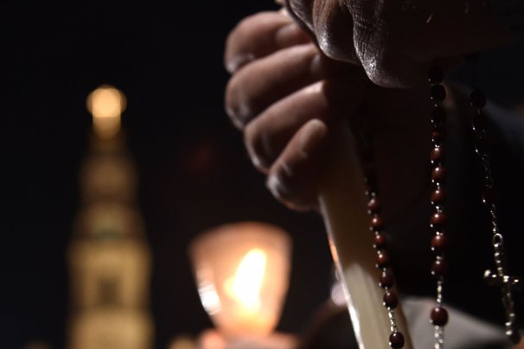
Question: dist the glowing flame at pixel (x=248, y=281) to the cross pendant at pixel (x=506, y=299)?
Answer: Just about 910 mm.

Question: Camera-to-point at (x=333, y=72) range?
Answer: Roughly 609 mm from the viewpoint.

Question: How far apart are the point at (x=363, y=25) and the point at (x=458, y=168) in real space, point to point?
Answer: That's roughly 240 mm.

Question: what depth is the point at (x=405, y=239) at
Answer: I'd estimate 705 mm.

